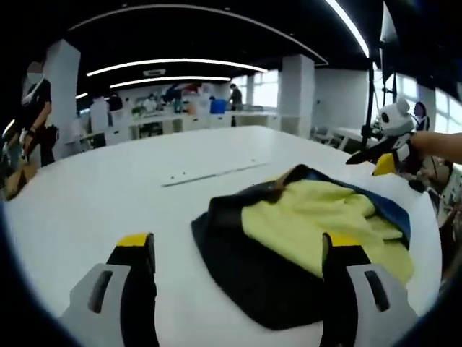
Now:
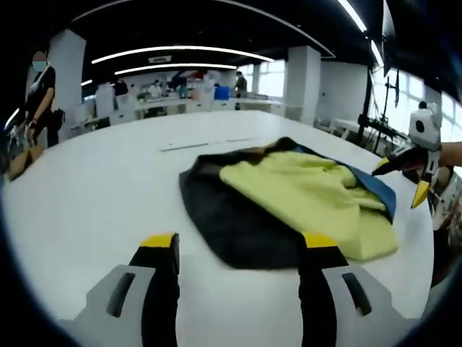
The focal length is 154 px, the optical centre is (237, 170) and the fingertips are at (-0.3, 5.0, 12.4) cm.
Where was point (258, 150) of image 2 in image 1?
[276, 186]
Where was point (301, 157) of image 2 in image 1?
[319, 187]
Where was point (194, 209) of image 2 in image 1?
[216, 268]
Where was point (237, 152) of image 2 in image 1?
[255, 190]
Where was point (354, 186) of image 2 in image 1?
[371, 215]
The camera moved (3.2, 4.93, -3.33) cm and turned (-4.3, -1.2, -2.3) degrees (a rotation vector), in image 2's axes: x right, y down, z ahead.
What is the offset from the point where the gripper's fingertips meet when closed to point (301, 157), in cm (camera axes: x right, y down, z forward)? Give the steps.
Match in image 1: (319, 187)
Lens distortion: too large to triangulate
Depth ≈ 32.0 cm
Right of the camera ≈ 14.2 cm
Down from the camera ≈ -2.9 cm
From the fingertips = (right, down, depth) - fingertips = (14.2, -2.9, 32.0) - (-0.3, 5.0, 12.4) = (14.5, -7.9, 19.6) cm
Is that point where the fingertips would close? no
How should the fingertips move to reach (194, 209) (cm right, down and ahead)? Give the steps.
Match in image 1: (216, 268)
Lens distortion: too large to triangulate
Depth ≈ 17.8 cm
Right of the camera ≈ -5.2 cm
Down from the camera ≈ 4.7 cm
From the fingertips = (right, down, depth) - fingertips = (-5.2, 4.7, 17.8) - (-0.3, 5.0, 12.4) = (-4.9, -0.3, 5.4) cm
Is that point where the fingertips would close? no
